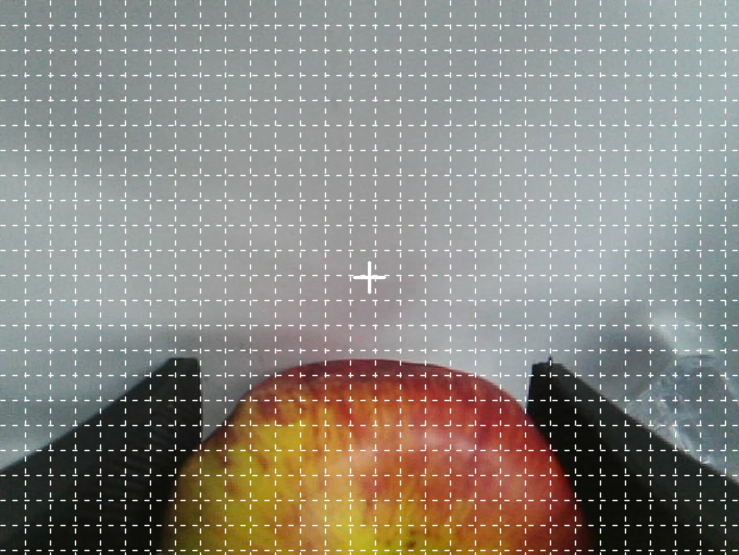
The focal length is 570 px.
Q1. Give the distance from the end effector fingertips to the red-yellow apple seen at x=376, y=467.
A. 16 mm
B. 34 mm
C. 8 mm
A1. B. 34 mm

